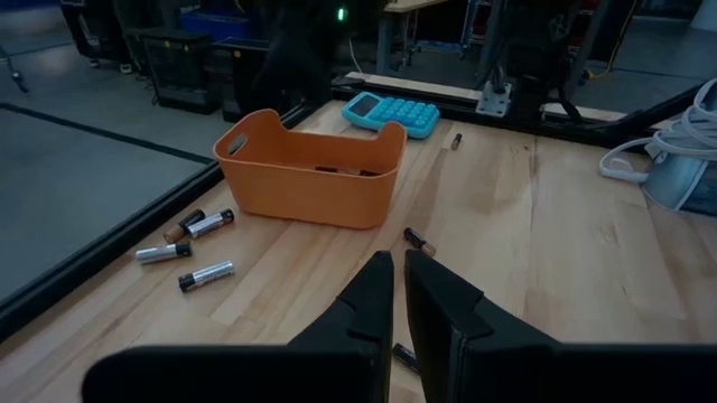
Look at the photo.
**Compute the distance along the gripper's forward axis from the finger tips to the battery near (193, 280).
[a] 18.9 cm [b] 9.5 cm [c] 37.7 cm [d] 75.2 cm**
a

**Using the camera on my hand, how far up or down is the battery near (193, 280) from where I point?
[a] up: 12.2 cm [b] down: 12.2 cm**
b

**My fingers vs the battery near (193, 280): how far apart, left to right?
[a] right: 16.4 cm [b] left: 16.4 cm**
b

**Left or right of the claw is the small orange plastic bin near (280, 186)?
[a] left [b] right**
a

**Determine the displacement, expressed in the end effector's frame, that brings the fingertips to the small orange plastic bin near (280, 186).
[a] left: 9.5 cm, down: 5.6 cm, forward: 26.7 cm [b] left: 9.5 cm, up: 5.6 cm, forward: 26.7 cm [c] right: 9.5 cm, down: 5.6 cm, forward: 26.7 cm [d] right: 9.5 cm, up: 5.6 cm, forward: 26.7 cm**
a

